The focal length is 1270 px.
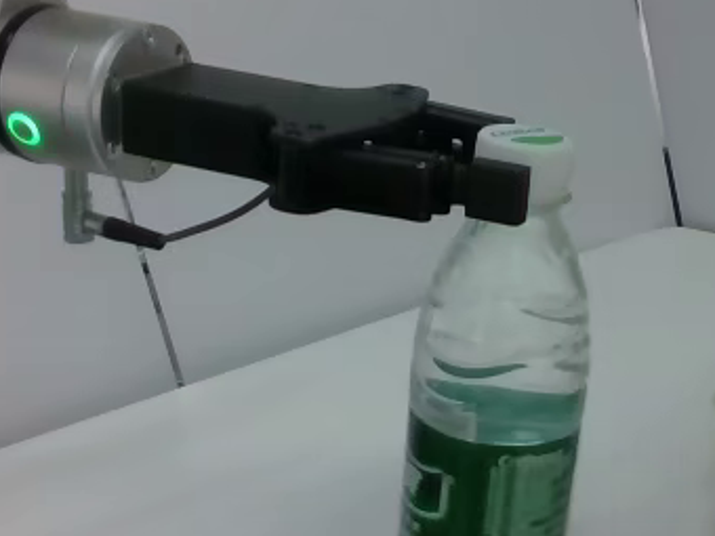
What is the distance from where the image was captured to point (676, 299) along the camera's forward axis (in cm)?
79.4

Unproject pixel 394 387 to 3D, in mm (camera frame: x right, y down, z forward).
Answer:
(22, 72, 760)

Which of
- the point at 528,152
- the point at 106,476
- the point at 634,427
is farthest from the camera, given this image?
the point at 106,476

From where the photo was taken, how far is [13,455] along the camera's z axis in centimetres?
81.4

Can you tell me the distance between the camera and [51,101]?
422 millimetres

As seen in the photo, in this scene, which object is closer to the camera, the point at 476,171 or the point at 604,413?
the point at 476,171

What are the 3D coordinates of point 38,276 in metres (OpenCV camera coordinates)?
(-0.201, 0.005, 0.842)

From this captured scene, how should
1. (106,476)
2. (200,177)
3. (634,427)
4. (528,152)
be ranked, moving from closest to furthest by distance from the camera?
1. (528,152)
2. (634,427)
3. (106,476)
4. (200,177)

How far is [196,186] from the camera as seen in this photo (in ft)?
2.826

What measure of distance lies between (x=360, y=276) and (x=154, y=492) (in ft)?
0.881

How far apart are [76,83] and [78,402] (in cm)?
47.9

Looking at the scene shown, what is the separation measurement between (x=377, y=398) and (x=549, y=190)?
38.1 centimetres

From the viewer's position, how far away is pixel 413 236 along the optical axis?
0.916 m

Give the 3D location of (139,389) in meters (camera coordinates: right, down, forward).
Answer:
(-0.145, 0.082, 0.877)

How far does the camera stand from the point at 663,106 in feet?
3.062

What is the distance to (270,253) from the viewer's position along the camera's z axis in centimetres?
88.7

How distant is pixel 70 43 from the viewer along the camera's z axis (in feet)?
1.386

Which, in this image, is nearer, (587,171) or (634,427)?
(634,427)

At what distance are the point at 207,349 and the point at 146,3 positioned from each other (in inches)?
9.23

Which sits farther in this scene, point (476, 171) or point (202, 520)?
point (202, 520)

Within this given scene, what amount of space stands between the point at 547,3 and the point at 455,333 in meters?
0.550

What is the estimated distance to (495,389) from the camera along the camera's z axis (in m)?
0.401

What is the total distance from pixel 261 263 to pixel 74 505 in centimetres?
24.0
